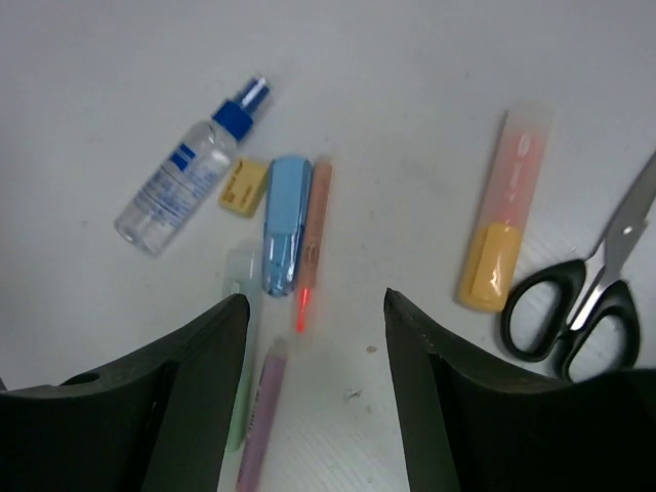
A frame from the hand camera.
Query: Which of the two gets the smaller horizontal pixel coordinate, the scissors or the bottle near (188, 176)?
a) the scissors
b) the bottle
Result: b) the bottle
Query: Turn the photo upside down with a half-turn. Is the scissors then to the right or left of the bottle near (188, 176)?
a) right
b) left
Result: b) left
